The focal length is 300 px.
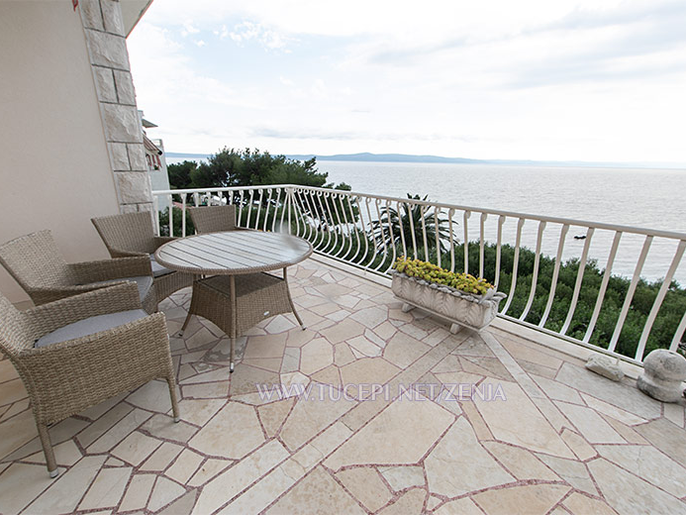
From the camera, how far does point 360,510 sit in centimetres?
130

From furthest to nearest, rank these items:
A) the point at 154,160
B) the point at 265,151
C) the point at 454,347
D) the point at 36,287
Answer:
the point at 265,151
the point at 154,160
the point at 454,347
the point at 36,287

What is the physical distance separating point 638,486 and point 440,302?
1547 millimetres

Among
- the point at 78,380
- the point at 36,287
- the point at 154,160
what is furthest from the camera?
the point at 154,160

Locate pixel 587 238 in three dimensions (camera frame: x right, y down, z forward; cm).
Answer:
(183, -15, 230)

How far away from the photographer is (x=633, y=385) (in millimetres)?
2125

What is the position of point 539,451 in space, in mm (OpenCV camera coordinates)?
(1040, 1031, 1622)

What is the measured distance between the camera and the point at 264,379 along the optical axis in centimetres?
209

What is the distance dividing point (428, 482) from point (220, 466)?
1.02 metres

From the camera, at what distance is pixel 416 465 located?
4.97 feet

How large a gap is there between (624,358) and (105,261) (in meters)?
4.14

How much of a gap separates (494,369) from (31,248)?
3517mm

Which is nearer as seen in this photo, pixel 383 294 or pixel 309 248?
pixel 309 248

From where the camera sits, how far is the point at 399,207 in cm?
353

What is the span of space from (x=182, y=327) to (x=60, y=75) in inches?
101

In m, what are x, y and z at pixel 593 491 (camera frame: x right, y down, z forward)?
(1.16, 1.09, 1.43)

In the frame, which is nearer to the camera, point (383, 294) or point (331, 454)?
point (331, 454)

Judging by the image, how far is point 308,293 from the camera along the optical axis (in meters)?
3.48

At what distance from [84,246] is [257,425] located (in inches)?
111

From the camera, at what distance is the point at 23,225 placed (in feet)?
8.87

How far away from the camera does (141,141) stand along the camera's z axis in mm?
3081

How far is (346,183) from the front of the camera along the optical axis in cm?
1845

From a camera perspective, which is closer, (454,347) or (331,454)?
(331,454)
